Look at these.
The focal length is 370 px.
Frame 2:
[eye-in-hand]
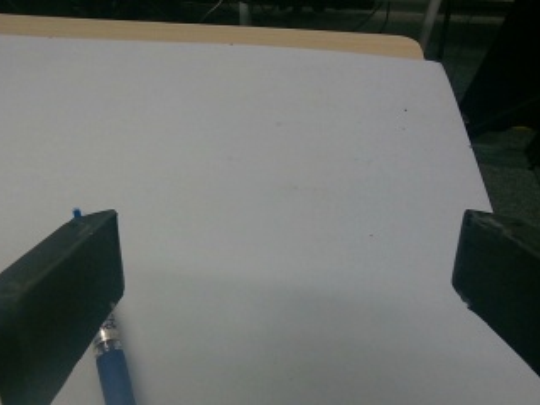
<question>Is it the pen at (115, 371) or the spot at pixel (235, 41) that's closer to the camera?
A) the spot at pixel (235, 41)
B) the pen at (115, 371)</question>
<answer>B</answer>
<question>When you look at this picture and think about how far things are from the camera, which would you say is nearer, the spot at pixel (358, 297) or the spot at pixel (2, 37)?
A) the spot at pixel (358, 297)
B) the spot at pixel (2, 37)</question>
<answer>A</answer>
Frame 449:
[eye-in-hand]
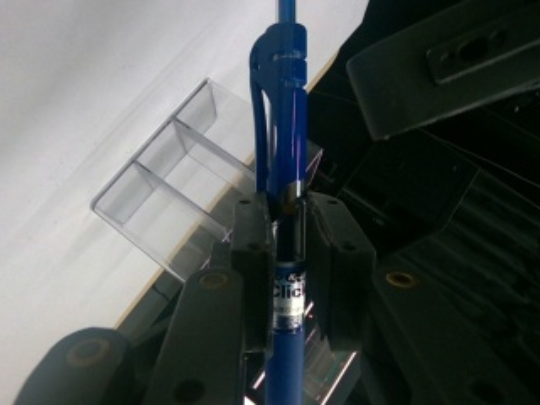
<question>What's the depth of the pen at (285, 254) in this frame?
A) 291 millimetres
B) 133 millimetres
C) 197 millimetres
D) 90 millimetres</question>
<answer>D</answer>
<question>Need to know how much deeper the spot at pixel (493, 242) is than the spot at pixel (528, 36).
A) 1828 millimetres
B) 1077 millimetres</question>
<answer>A</answer>
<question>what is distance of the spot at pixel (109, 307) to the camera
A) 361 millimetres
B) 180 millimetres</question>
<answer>A</answer>
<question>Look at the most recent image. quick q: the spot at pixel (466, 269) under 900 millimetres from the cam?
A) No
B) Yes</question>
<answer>A</answer>
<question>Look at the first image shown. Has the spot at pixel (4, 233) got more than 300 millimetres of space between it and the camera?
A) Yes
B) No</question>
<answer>B</answer>
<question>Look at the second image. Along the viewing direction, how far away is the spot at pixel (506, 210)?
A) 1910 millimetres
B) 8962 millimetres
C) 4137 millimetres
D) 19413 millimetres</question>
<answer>A</answer>
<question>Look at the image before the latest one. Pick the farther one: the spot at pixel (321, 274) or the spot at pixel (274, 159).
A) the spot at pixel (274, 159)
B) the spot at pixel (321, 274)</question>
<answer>A</answer>
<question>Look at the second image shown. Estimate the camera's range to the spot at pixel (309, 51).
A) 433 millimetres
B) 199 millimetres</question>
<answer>A</answer>
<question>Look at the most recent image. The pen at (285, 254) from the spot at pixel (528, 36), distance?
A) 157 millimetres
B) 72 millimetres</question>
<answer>B</answer>
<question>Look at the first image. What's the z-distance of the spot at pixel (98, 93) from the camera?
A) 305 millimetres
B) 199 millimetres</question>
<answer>A</answer>
